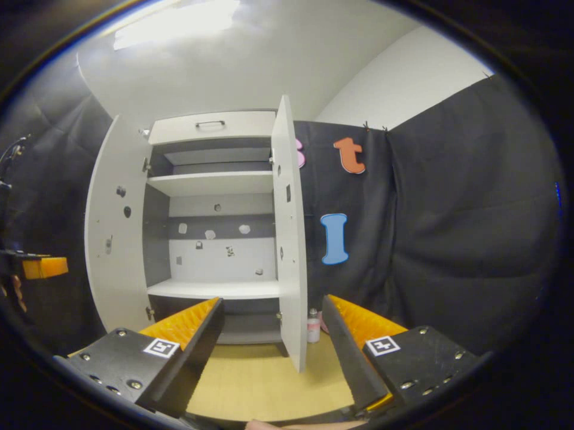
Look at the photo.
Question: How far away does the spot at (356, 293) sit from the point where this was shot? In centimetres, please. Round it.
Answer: Around 103 cm.

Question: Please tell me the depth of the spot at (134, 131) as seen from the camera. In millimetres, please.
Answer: Around 414 mm.

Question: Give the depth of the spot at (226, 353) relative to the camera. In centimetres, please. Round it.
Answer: 54 cm from the camera.

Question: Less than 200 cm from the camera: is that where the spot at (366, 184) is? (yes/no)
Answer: yes

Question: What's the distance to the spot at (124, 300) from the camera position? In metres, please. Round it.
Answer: Close to 0.33 m.

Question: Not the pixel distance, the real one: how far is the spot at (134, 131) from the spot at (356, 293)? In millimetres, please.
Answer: About 1396 mm apart.

